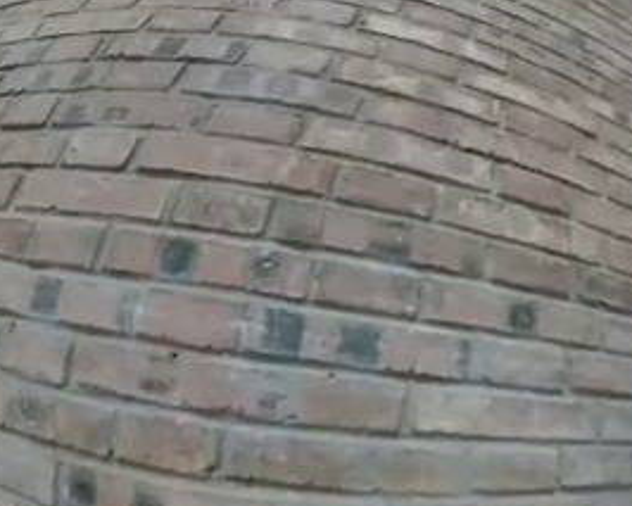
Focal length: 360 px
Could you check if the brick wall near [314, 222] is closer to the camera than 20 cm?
No
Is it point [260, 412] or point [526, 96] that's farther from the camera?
point [526, 96]
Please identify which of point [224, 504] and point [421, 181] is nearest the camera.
point [224, 504]
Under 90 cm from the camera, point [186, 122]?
Yes
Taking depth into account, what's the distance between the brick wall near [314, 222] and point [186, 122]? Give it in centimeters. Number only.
20.7
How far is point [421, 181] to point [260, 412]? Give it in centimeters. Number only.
30.0
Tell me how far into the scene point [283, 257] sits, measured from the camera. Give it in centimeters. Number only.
38.8
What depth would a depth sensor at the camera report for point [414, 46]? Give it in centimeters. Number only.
50.5
